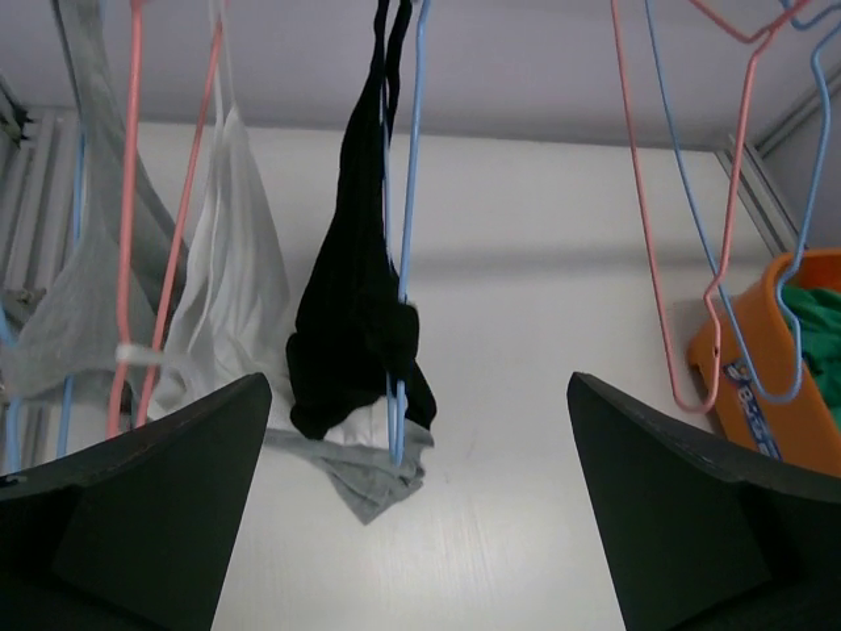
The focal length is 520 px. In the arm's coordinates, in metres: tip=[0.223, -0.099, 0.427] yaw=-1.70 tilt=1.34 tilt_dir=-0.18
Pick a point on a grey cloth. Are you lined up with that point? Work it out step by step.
Grey cloth: at (71, 308)
Where the gripper would land if it went straight down: (351, 518)
Error right in the picture ≈ -0.158 m
Error up in the picture ≈ 0.071 m
Picture right, in the arm's axes = (cos(yaw), sin(yaw)) = (cos(-1.70), sin(-1.70)) = (-0.129, -0.992)
Picture up, in the arm's axes = (-sin(yaw), cos(yaw)) = (0.992, -0.129)
Move = error right × picture right + error up × picture up = -0.158 × (-0.129, -0.992) + 0.071 × (0.992, -0.129) = (0.091, 0.148) m
Target = tip + move = (0.223, -0.099) + (0.091, 0.148) = (0.314, 0.049) m
Distance to move = √(0.091² + 0.148²) = 0.174 m
Lined up (within 0.02 m)? 0.174 ≥ 0.02, so no
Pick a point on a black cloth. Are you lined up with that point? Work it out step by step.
Black cloth: at (339, 368)
Where the gripper would land if it went straight down: (351, 518)
Error right in the picture ≈ -0.022 m
Error up in the picture ≈ 0.106 m
Picture right, in the arm's axes = (cos(yaw), sin(yaw)) = (cos(-1.70), sin(-1.70)) = (-0.129, -0.992)
Picture up, in the arm's axes = (-sin(yaw), cos(yaw)) = (0.992, -0.129)
Move = error right × picture right + error up × picture up = -0.022 × (-0.129, -0.992) + 0.106 × (0.992, -0.129) = (0.108, 0.008) m
Target = tip + move = (0.223, -0.099) + (0.108, 0.008) = (0.331, -0.091) m
Distance to move = √(0.108² + 0.008²) = 0.108 m
Lined up (within 0.02 m)? 0.108 ≥ 0.02, so no
